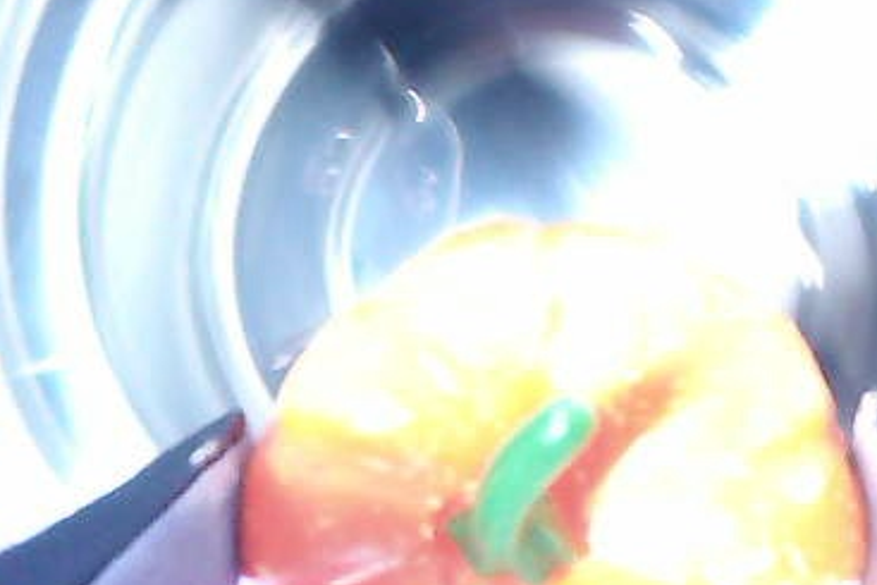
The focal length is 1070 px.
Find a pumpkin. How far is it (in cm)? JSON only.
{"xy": [557, 559], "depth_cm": 11.5}
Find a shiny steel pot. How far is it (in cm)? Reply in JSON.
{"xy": [488, 70], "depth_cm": 31.8}
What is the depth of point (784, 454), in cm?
11.9
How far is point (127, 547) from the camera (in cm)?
10.0
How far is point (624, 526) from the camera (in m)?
0.116
